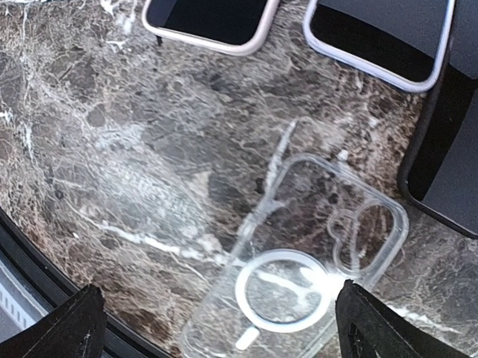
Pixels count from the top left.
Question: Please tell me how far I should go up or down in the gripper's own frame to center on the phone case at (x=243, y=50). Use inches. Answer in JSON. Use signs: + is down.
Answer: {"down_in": -3}

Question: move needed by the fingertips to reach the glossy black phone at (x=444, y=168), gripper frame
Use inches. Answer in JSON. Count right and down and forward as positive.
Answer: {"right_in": 4, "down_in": -1, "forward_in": 1}

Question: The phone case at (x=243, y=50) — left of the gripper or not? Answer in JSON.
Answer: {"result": false}

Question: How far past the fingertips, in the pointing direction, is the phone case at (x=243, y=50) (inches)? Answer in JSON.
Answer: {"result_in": 3}

